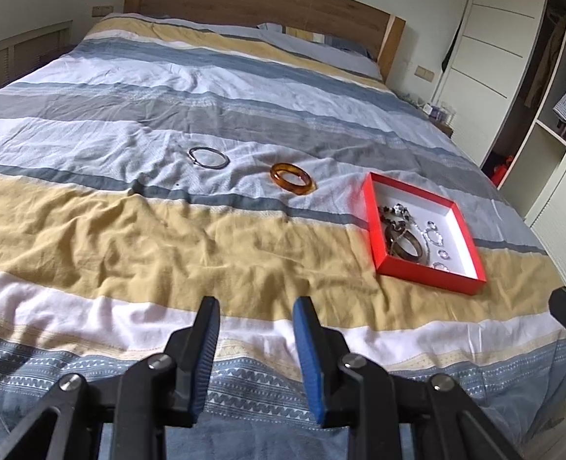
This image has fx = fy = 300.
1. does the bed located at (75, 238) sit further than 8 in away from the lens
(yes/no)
yes
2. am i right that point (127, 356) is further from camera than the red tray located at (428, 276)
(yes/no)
no
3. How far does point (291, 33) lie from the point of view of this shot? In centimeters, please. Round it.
157
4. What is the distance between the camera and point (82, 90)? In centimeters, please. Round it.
58
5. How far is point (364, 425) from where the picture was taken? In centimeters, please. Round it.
6
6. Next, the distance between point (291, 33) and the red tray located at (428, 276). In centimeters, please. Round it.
174
